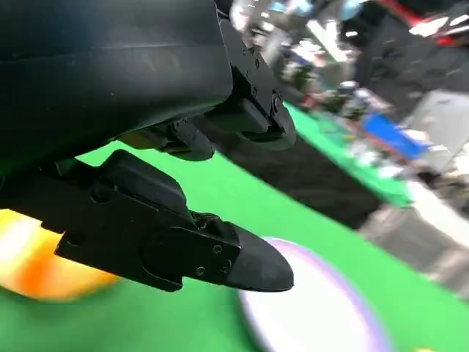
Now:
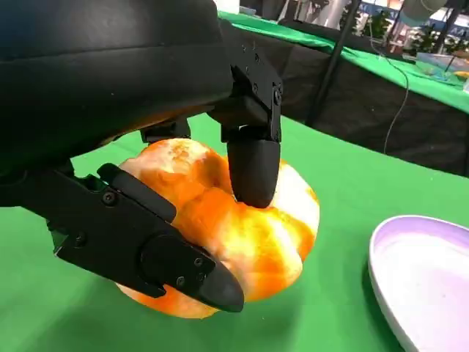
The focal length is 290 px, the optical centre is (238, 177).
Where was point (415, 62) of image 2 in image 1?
[318, 119]
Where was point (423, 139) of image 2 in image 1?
[311, 183]
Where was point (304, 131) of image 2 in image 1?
[216, 159]
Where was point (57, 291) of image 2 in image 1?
out of view
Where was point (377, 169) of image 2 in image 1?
[266, 201]
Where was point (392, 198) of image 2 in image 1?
[270, 225]
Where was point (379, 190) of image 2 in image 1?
[262, 218]
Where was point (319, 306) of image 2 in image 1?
[196, 293]
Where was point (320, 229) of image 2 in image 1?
hidden
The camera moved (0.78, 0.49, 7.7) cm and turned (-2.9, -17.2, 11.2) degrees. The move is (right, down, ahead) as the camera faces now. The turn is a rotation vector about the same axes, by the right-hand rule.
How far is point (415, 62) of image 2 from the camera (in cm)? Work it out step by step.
In image 1: (318, 119)
Lens distortion: small
With the camera's turn undone = (318, 119) rotated by (2.9, 17.2, -11.2) degrees = (408, 68)
Shift in x = 408 − 415 = -7 px, too small to triangulate
Estimated depth ≈ 107.3 cm
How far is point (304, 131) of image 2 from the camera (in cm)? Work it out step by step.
In image 1: (216, 159)
Lens distortion: small
With the camera's turn undone = (216, 159) rotated by (2.9, 17.2, -11.2) degrees = (299, 140)
Shift in y = 140 − 131 = 9 px, too small to triangulate
Estimated depth ≈ 49.5 cm
